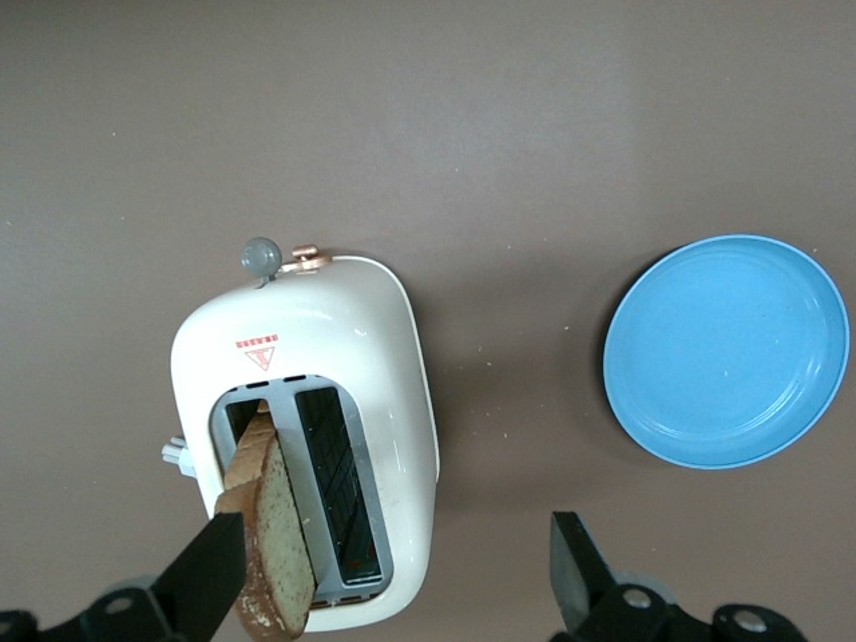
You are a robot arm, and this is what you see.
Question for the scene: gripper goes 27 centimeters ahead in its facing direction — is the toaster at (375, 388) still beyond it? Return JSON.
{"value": false}
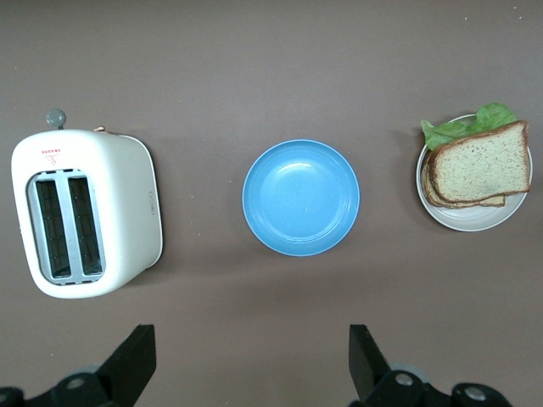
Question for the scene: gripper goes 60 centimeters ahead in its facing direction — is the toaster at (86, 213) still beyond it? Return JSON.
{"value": false}
